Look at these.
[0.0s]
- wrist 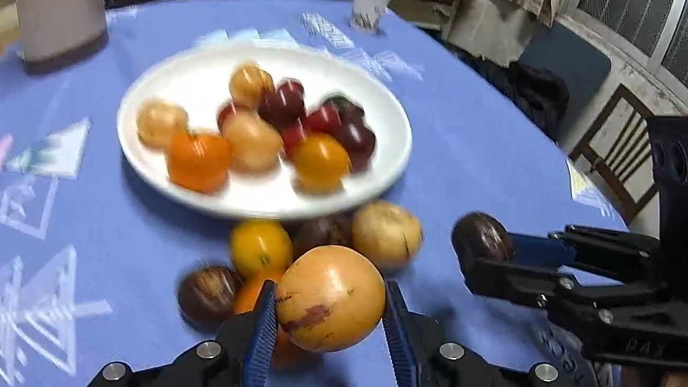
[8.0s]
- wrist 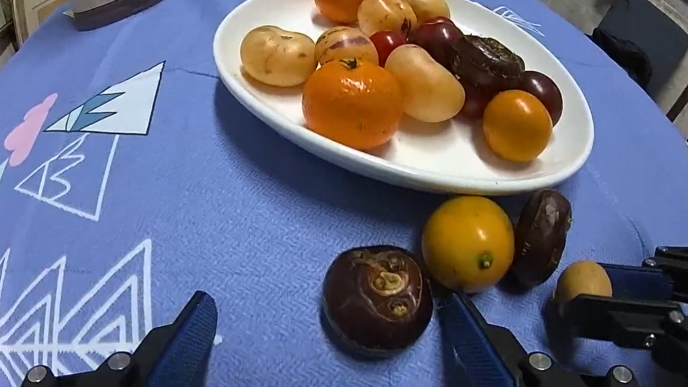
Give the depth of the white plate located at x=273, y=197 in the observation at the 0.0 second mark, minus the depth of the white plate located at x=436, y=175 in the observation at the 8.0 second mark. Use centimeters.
11.7 cm.
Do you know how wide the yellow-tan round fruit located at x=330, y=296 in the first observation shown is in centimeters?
~3.9 cm.
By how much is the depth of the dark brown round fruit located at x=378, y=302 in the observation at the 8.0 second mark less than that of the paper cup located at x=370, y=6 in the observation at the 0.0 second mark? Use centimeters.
40.5 cm.
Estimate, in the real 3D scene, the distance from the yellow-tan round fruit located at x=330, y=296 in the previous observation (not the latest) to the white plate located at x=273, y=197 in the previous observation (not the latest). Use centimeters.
~13.9 cm.
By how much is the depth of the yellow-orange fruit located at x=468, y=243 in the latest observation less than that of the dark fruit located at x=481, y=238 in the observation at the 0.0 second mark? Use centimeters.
3.9 cm.
